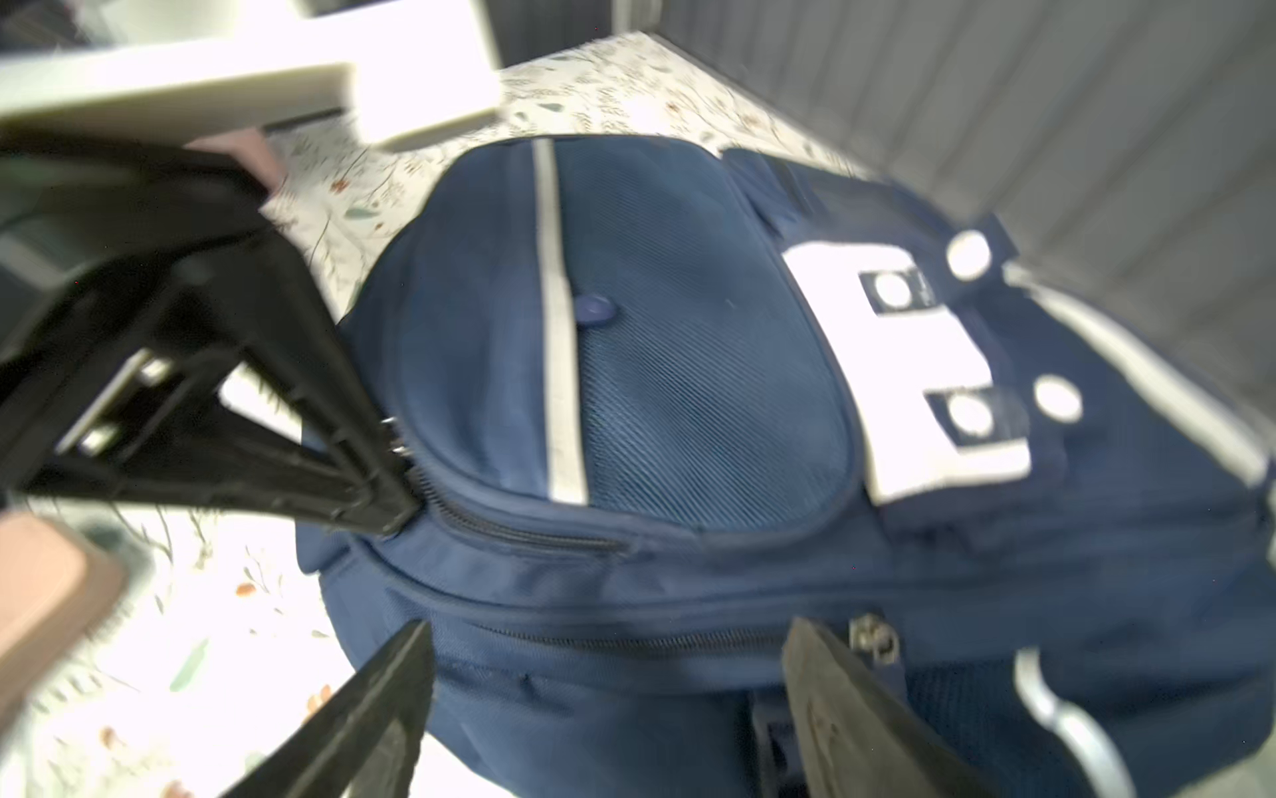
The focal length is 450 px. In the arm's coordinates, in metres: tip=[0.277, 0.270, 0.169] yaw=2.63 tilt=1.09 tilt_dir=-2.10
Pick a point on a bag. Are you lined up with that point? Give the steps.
Bag: pixel (728, 392)
Going straight down, the gripper lands at: (603, 672)
Error right in the picture: about 0.045 m
Error up in the picture: about 0.080 m
Picture right, in the arm's axes = (cos(yaw), sin(yaw)) = (cos(2.63), sin(2.63)) = (-0.872, 0.490)
Picture up, in the arm's axes = (-sin(yaw), cos(yaw)) = (-0.490, -0.872)
Move = error right * picture right + error up * picture up = 0.045 * (-0.872, 0.490) + 0.080 * (-0.490, -0.872) = (-0.078, -0.048) m
Target = tip + move = (0.277, 0.270) + (-0.078, -0.048) = (0.199, 0.222) m
Length of the move = sqrt((-0.078)^2 + (-0.048)^2) = 0.092 m
Lined up (within 0.02 m)? 0.092 >= 0.02, so no
